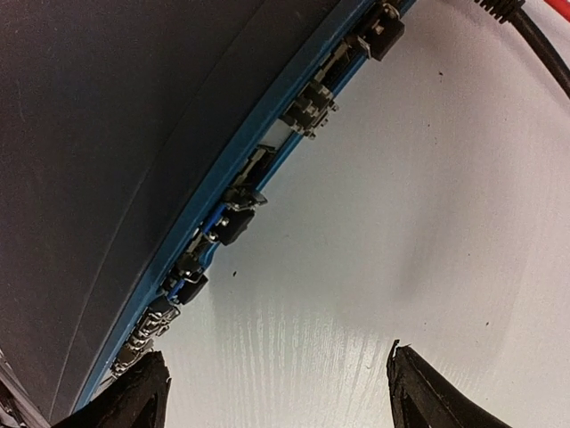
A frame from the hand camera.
From where the picture was taken, the surface at (473, 295) is about 9.6 centimetres away.
The photo places the surface at (48, 331) at a depth of 12.4 centimetres.
The estimated distance from the surface at (48, 331) to the surface at (146, 152) is 12.4 centimetres.
